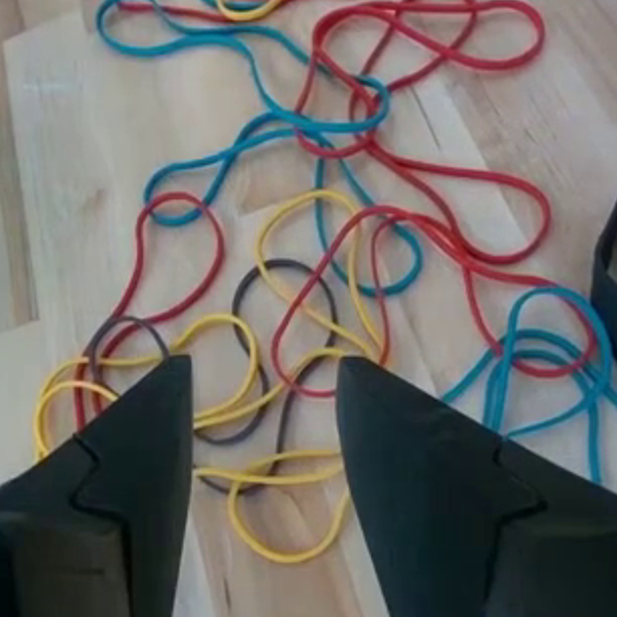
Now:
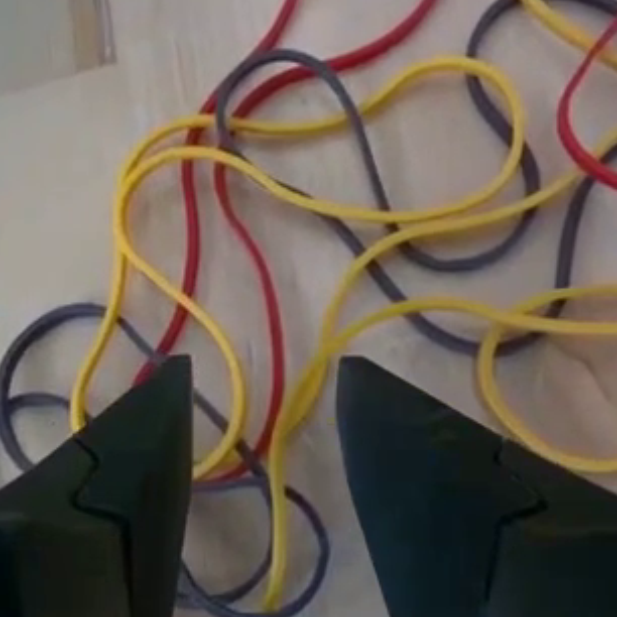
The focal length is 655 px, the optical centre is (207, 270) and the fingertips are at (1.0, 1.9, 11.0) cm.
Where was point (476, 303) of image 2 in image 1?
[224, 470]
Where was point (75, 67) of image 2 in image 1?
[15, 323]
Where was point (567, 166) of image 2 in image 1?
[278, 379]
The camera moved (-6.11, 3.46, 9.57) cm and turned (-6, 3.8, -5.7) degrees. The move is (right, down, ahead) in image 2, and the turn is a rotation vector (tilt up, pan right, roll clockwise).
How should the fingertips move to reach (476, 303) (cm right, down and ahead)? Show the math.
Same point in image 1: (224, 470)
Lens distortion: small
Corrected for the turn = (224, 470) rotated by (6, -3.8, 5.7) degrees = (165, 396)
Parallax in x = 165 - 476 = -311 px
Pixels from centre = 165 - 207 = -42 px
Depth = (focal length * move right - pixels from centre * move ahead) / parallax = (655 * (-6.11) - (-42) * 9.57) / (-311) = (-4002.05 - (-401.94)) / (-311) = -3600.11 / (-311) = 11.6 cm
Right of the camera = (x - centre x) * depth / focal length = (476 - 207) * 11.6 / 655 = 4.8 cm
Down from the camera = (y - centre y) * depth / focal length = (303 - 270) * 11.6 / 655 = 0.6 cm
Offset = (right, down, depth) - fingertips = (4.8, 0.6, 11.6) - (1.0, 1.9, 11.0) = (3.8, -1.3, 0.6) cm
Between the fingers? maybe
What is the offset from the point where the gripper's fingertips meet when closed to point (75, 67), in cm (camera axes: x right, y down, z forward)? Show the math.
Same point in image 1: (15, 323)
Lens distortion: small
Corrected for the turn = (15, 323) rotated by (6, -3.8, 5.7) degrees = (-34, 233)
Parallax in y = 233 - 67 = 166 px
Pixels from centre = 233 - 270 = -37 px
Depth = (focal length * move down - pixels from centre * move ahead) / parallax = (655 * 3.46 - (-37) * 9.57) / 166 = (2266.3 - (-354.09)) / 166 = 2620.39 / 166 = 15.8 cm
Right of the camera = (x - centre x) * depth / focal length = (75 - 207) * 15.8 / 655 = -3.2 cm
Down from the camera = (y - centre y) * depth / focal length = (67 - 270) * 15.8 / 655 = -4.9 cm
Offset = (right, down, depth) - fingertips = (-3.2, -4.9, 15.8) - (1.0, 1.9, 11.0) = (-4.2, -6.8, 4.8) cm
Between the fingers? no
